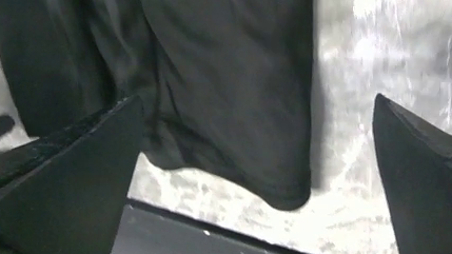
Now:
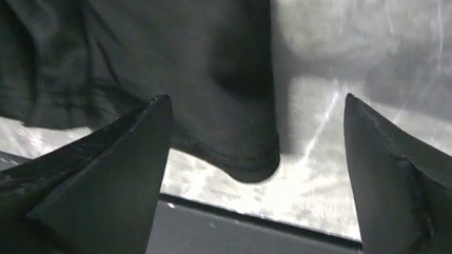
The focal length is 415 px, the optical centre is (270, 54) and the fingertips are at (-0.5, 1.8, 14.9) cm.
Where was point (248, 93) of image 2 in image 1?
[289, 131]
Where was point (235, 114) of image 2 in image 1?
[277, 148]
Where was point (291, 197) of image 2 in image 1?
[317, 229]
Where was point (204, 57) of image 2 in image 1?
[255, 99]
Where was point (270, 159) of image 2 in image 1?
[303, 190]
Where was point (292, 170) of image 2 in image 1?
[320, 203]
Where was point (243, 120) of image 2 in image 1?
[283, 154]
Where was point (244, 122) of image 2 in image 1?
[284, 156]
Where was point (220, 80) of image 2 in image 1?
[267, 119]
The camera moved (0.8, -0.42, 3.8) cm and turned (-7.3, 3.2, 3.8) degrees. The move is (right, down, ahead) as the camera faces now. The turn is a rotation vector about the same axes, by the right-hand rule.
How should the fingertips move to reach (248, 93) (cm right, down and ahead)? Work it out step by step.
Same point in image 1: (289, 131)
Lens distortion: small
Corrected for the turn = (289, 131) rotated by (7.3, -3.2, -3.8) degrees = (269, 77)
Parallax in x = 269 - 248 = 21 px
Pixels from centre = 269 - 270 = -1 px
Depth = (focal length * move right - pixels from centre * move ahead) / parallax = (415 * 0.8 - (-1) * 3.8) / 21 = (332 - (-3.8)) / 21 = 335.8 / 21 = 16.0 cm
Right of the camera = (x - centre x) * depth / focal length = (248 - 270) * 16.0 / 415 = -0.8 cm
Down from the camera = (y - centre y) * depth / focal length = (93 - 54) * 16.0 / 415 = 1.5 cm
From the fingertips = (right, down, depth) - fingertips = (-0.8, 1.5, 16.0) - (-0.5, 1.8, 14.9) = (-0.3, -0.3, 1.1) cm
Between the fingers? maybe
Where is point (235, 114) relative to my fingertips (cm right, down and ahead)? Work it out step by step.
Same point in image 1: (277, 148)
Lens distortion: small
Corrected for the turn = (277, 148) rotated by (7.3, -3.2, -3.8) degrees = (258, 94)
Parallax in x = 258 - 235 = 23 px
Pixels from centre = 258 - 270 = -12 px
Depth = (focal length * move right - pixels from centre * move ahead) / parallax = (415 * 0.8 - (-12) * 3.8) / 23 = (332 - (-45.6)) / 23 = 377.6 / 23 = 16.4 cm
Right of the camera = (x - centre x) * depth / focal length = (235 - 270) * 16.4 / 415 = -1.4 cm
Down from the camera = (y - centre y) * depth / focal length = (114 - 54) * 16.4 / 415 = 2.4 cm
From the fingertips = (right, down, depth) - fingertips = (-1.4, 2.4, 16.4) - (-0.5, 1.8, 14.9) = (-0.9, 0.6, 1.5) cm
Between the fingers? maybe
